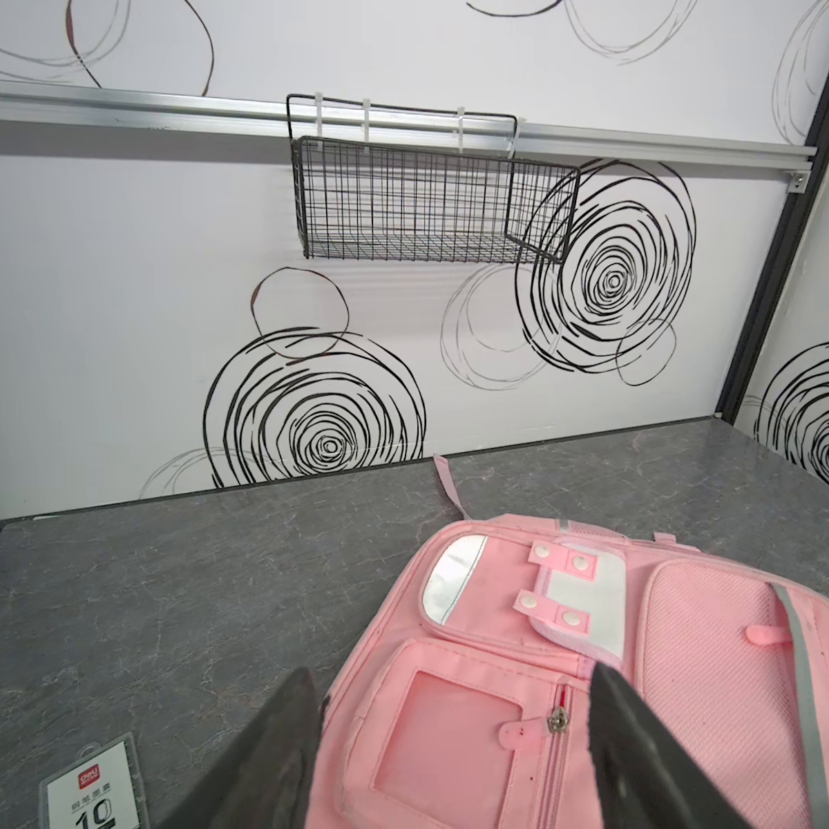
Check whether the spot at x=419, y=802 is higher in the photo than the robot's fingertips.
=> no
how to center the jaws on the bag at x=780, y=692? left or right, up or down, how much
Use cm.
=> 20 cm to the right / 18 cm down
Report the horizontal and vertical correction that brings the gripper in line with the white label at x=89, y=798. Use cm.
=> 25 cm to the left / 27 cm down
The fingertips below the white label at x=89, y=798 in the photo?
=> no
